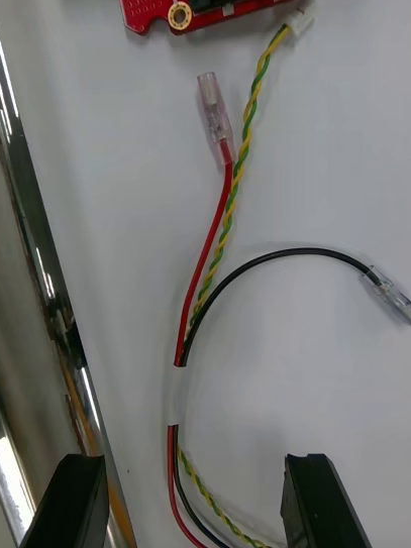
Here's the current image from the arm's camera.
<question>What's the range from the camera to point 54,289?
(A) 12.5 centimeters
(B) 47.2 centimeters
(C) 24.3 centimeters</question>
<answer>A</answer>
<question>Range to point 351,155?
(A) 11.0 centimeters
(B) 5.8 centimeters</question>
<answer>A</answer>
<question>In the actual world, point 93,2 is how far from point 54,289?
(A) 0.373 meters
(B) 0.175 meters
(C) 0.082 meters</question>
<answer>C</answer>
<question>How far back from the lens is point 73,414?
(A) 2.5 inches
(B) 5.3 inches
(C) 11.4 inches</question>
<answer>B</answer>
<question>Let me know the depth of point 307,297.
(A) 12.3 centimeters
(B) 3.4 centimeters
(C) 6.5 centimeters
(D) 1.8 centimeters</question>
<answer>A</answer>
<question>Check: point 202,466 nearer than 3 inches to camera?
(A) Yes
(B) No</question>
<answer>B</answer>
